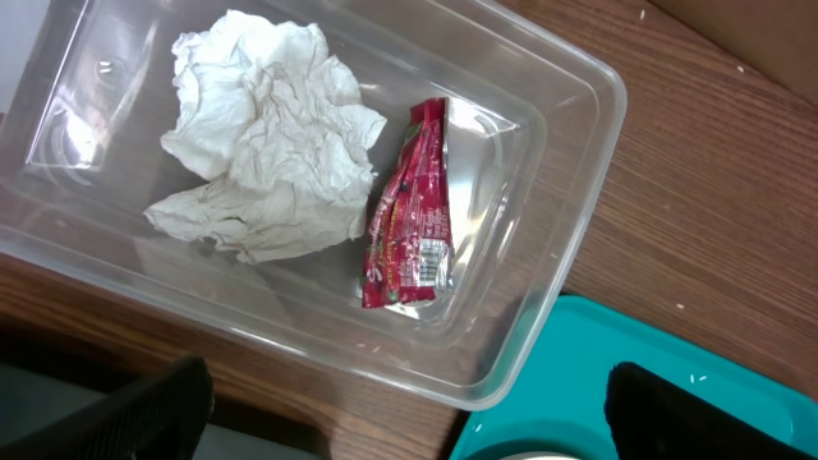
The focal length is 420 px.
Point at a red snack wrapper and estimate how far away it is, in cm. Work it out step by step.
Position in the image: (407, 262)
Endpoints: (406, 303), (417, 106)
Apparent size = √((417 − 406)² + (303 − 106)²) = 197 px
True size ≈ 12.7 cm
Distance = focal length × true size / apparent size = 420 × 12.7 / 197 = 27.1 cm
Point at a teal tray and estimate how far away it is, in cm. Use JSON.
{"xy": [546, 417], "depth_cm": 32.5}
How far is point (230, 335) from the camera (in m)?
0.291
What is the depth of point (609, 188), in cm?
32.6
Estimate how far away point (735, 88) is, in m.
0.336
